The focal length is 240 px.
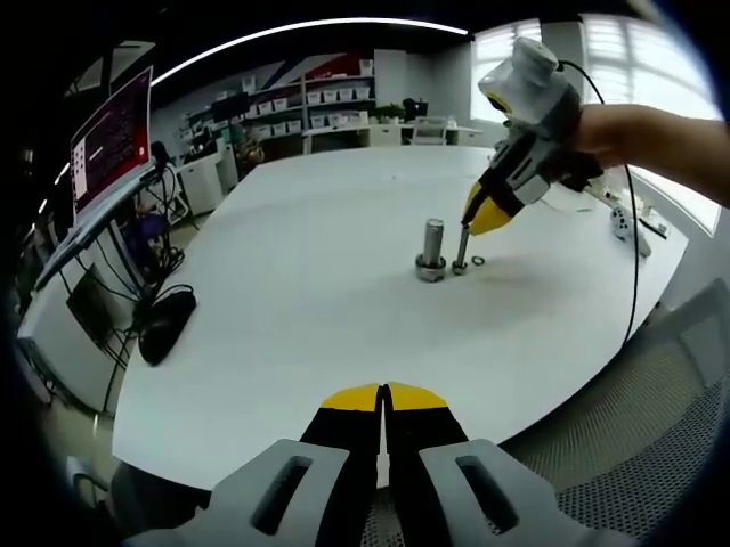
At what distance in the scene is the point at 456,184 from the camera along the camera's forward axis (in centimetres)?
55.7

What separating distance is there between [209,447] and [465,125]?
16.996ft

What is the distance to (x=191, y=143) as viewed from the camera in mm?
3147

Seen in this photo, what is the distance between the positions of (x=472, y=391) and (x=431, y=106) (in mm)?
5722

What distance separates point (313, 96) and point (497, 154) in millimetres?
5273

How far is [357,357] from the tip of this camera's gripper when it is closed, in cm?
8.1

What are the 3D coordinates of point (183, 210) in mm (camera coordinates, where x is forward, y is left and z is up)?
(1630, 1781, 626)

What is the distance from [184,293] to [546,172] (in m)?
0.429

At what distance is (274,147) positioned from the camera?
418.7 centimetres

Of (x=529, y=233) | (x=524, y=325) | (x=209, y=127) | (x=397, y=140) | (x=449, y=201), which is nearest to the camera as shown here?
(x=524, y=325)

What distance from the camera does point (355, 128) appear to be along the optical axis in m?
2.647

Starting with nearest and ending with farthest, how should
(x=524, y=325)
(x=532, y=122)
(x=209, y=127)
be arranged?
(x=532, y=122) < (x=524, y=325) < (x=209, y=127)

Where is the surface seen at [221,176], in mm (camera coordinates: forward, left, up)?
(3020, 2463, 1626)

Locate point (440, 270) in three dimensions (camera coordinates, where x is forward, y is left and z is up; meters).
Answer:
(0.264, -0.072, 0.008)

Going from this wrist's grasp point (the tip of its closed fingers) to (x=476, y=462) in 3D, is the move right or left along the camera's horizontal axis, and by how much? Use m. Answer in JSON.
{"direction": "right", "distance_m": 0.032}

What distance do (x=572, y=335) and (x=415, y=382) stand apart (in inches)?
7.19

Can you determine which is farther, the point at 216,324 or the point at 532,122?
the point at 216,324

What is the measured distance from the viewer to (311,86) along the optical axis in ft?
12.045

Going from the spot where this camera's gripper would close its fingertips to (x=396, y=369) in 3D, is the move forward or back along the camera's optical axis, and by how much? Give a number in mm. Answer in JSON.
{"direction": "forward", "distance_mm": 66}

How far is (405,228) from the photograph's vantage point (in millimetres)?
375

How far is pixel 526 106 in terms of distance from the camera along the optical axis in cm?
12.5

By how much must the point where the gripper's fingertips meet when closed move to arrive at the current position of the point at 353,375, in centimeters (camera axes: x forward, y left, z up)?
(6.3, 1.7, -3.0)

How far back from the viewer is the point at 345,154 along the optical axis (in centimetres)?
91.7

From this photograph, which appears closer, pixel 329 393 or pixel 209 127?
pixel 329 393

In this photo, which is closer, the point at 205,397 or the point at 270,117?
the point at 205,397

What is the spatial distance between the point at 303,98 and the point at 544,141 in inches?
210.48

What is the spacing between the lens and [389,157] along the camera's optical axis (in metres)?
0.814
